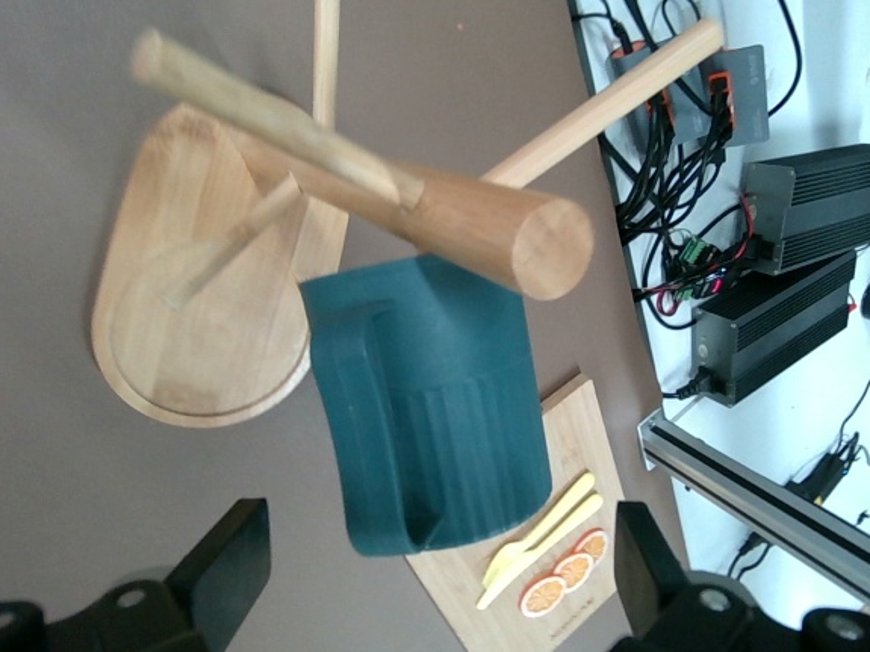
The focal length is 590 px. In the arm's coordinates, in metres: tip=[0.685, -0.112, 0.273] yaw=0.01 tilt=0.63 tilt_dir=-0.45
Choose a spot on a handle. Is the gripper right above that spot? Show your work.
Handle: at (165, 65)
Spot straight below the gripper: (399, 488)
Error right in the image ≈ -0.045 m
Error up in the image ≈ 0.123 m
Image right, in the arm's axes = (cos(yaw), sin(yaw)) = (cos(0.01), sin(0.01)) = (1.000, 0.010)
Image up, in the arm's axes = (-sin(yaw), cos(yaw)) = (-0.010, 1.000)
Move = error right × image right + error up × image up = -0.045 × (1.000, 0.010) + 0.123 × (-0.010, 1.000) = (-0.046, 0.123) m
Target = tip + move = (0.685, -0.112) + (-0.046, 0.123) = (0.639, 0.011) m
Length of the move = √((-0.046)² + 0.123²) = 0.131 m
Lined up (within 0.02 m)? 0.131 ≥ 0.02, so no
